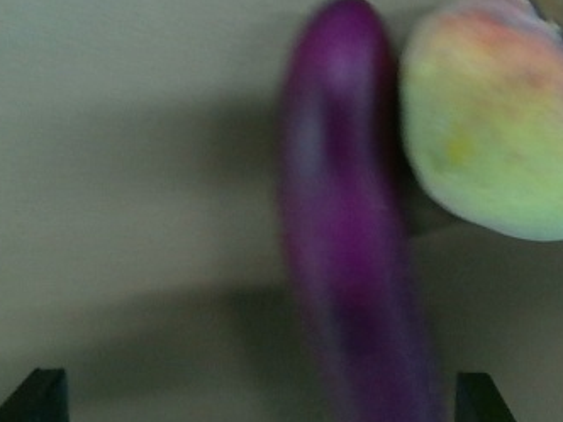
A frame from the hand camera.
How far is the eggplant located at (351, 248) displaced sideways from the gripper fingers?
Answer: right by 24 millimetres
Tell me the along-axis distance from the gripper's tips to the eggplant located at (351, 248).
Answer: roughly 35 millimetres
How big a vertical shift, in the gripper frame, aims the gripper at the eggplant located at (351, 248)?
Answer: up by 26 millimetres
